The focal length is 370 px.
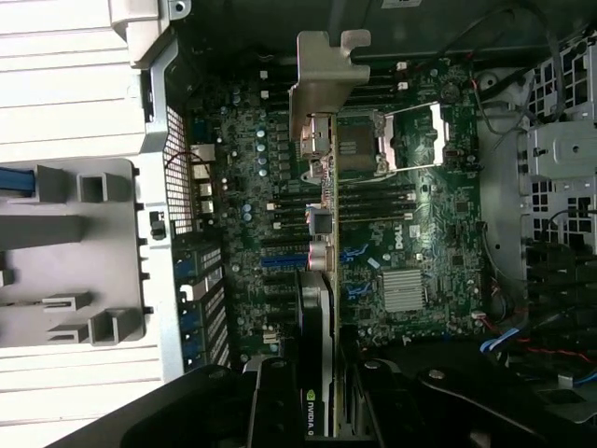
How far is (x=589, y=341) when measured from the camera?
1.094 ft

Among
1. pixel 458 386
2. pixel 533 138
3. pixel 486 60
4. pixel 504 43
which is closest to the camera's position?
pixel 458 386

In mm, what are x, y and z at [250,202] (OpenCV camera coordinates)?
(-51, -29, 397)

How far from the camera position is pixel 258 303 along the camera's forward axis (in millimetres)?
403

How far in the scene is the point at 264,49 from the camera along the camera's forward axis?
0.356 meters

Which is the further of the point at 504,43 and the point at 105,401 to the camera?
the point at 105,401

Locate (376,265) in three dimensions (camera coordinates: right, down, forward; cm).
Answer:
(8.6, 4.0, 40.2)

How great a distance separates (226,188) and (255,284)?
0.108m

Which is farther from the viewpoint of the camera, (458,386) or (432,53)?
(432,53)

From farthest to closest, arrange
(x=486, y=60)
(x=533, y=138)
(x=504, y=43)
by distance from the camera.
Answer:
(x=486, y=60)
(x=504, y=43)
(x=533, y=138)

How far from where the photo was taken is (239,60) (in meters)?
0.369

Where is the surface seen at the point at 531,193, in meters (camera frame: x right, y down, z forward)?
(0.261, -0.039, 0.407)

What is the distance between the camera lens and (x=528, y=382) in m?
0.342

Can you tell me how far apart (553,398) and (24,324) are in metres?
0.546

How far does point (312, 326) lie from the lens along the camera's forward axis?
13.9 cm

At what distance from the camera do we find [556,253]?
1.089 ft

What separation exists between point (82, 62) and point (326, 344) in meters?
0.435

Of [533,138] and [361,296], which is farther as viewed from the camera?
[361,296]

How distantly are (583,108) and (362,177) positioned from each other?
0.208m

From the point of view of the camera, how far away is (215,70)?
384 millimetres

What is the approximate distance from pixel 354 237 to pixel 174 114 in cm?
21.8

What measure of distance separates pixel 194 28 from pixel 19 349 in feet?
1.341

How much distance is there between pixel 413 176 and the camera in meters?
0.397
